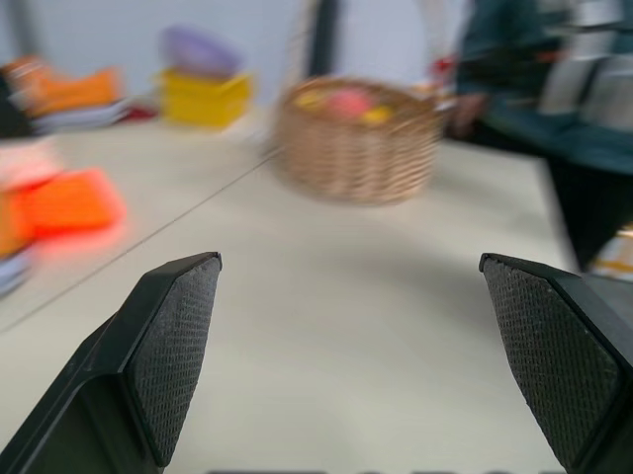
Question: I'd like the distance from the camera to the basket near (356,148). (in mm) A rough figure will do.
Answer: About 404 millimetres.

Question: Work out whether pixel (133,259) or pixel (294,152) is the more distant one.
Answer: Pixel (294,152).

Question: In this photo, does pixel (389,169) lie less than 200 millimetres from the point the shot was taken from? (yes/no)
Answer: No.

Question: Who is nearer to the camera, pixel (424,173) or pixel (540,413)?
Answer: Pixel (540,413).

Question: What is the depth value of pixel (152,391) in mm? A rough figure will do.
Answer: About 64 millimetres.

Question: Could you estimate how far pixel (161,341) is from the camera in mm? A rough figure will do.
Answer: About 68 millimetres.

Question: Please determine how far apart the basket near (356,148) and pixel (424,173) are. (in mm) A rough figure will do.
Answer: About 106 millimetres.

